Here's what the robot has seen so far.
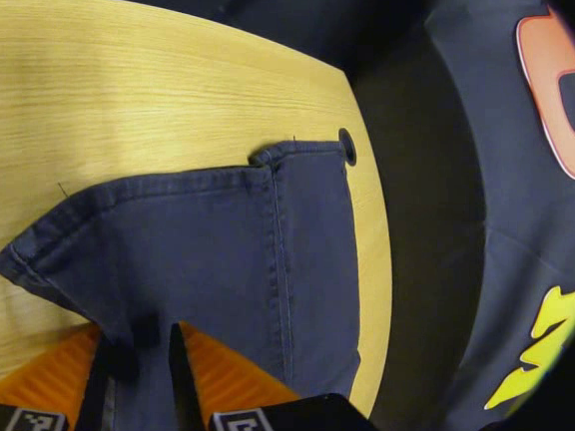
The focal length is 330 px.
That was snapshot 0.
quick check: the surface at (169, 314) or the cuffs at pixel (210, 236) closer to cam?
the surface at (169, 314)

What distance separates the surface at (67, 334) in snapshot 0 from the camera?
9.9 centimetres

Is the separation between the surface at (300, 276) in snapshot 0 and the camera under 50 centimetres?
yes

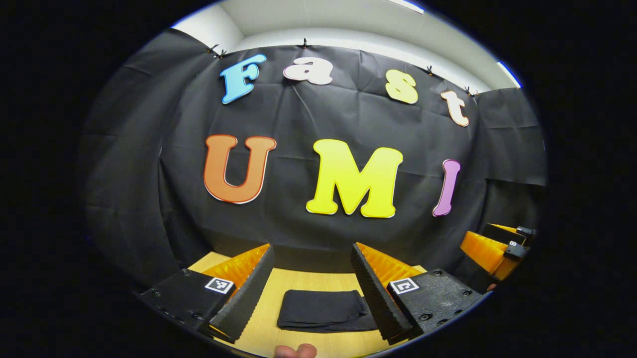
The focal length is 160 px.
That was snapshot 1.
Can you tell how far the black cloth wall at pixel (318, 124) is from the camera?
52.6 centimetres

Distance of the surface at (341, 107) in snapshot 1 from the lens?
52.9 centimetres

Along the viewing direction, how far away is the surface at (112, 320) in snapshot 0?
11.5 centimetres

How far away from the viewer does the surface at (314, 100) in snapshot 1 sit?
52.5 centimetres

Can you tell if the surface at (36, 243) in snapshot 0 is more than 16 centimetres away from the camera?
no

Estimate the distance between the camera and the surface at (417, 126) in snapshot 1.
53.4 centimetres

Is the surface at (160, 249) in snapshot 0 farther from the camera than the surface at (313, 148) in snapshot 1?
no

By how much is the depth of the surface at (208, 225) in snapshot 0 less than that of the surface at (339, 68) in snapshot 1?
36.2 centimetres

